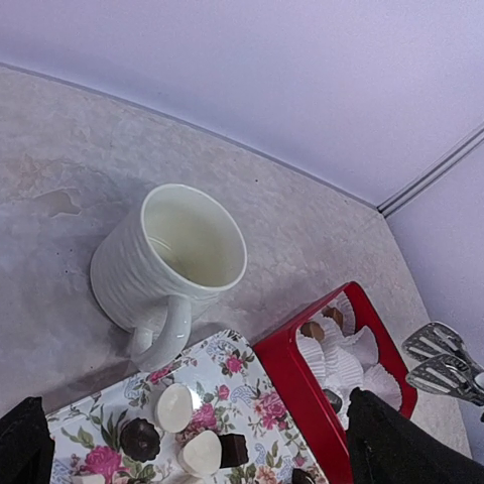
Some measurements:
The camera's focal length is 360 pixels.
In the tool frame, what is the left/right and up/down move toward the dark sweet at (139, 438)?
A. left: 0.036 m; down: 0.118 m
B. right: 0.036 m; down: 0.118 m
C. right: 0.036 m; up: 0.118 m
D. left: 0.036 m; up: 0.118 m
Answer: A
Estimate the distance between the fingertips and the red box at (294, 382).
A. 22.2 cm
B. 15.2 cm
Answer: A
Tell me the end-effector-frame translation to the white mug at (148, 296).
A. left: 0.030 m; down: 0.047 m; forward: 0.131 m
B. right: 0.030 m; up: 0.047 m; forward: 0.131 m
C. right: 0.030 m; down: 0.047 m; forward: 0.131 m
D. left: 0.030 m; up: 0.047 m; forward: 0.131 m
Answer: A
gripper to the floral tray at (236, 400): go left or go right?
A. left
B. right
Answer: B
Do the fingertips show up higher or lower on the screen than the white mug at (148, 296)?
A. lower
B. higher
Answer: A
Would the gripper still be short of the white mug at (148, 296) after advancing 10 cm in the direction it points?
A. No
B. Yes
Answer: B
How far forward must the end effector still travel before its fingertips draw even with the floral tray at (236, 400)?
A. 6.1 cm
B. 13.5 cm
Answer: B
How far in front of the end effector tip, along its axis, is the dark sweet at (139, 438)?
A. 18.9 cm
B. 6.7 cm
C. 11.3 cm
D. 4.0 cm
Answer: B
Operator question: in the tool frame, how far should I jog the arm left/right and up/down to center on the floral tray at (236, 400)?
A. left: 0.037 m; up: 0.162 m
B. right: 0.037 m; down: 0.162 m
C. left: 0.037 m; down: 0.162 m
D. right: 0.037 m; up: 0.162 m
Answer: B
